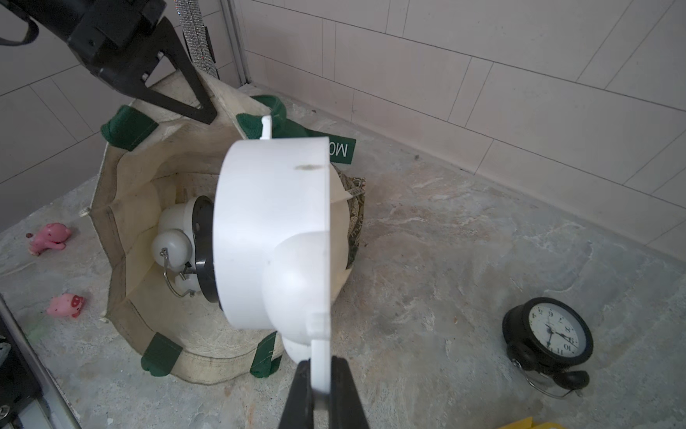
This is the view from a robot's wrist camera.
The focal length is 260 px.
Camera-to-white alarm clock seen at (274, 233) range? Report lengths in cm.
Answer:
8.9 centimeters.
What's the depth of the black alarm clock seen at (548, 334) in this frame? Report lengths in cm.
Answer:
36.4 centimeters.
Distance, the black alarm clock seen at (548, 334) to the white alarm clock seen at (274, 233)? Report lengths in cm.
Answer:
42.9 centimeters.
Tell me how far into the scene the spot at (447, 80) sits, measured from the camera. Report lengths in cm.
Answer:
54.7 centimeters.
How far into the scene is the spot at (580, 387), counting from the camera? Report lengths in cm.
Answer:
34.7 centimeters.
